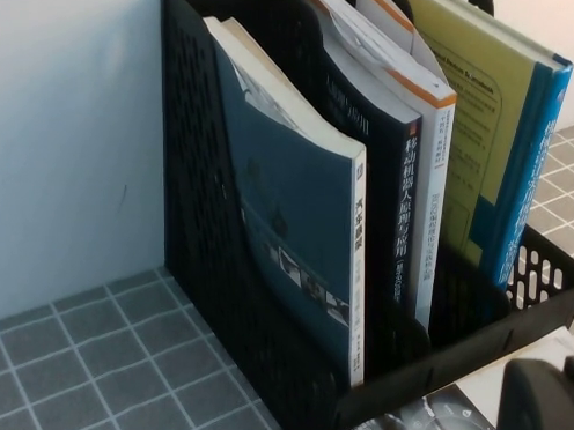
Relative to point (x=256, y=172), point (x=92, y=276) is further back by 19 cm.
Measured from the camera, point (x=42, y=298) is 62 cm away.
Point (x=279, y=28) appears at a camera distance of 54 cm.
